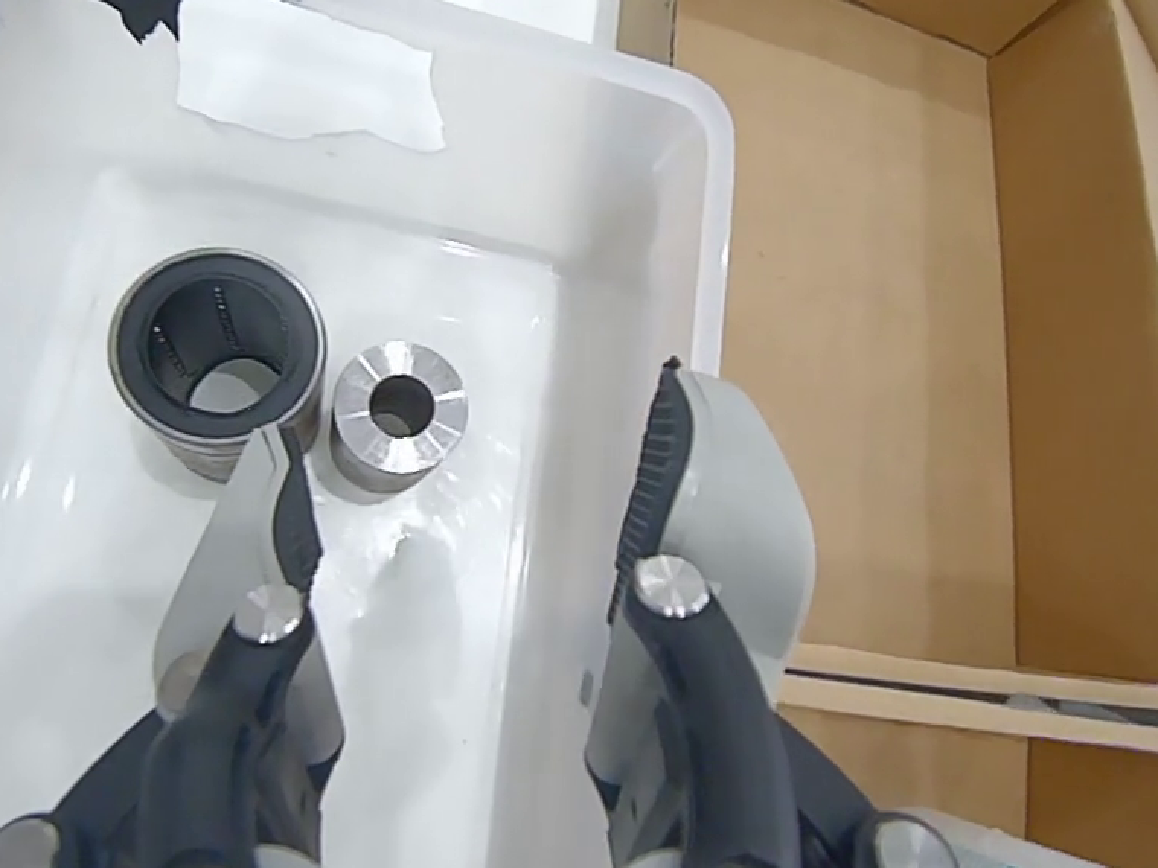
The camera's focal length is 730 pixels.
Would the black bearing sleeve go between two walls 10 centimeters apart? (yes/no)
Yes

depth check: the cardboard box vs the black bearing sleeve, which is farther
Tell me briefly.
the cardboard box

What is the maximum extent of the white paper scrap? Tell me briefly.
Estimated 7.2 centimeters.

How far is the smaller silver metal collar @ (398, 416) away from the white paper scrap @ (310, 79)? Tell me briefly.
About 10.0 centimeters, straight-line.

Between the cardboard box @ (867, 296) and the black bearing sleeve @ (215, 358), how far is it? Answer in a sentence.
It's about 26.9 centimeters.

